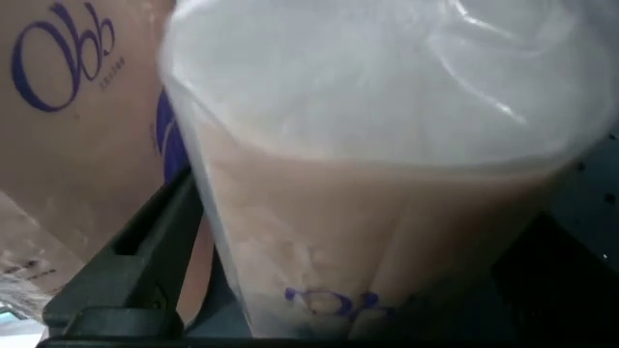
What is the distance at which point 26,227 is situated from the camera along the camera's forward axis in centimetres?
10.4

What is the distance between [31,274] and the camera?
0.370 ft

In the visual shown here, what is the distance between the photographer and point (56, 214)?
10.9 centimetres

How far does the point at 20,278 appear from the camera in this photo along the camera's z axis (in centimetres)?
11.4

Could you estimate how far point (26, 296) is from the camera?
0.120 m

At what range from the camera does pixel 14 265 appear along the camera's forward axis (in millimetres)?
110

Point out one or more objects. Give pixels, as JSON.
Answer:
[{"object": "pack", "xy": [388, 165]}]

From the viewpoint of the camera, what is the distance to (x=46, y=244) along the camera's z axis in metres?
0.108

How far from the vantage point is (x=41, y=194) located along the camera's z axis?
0.106 metres
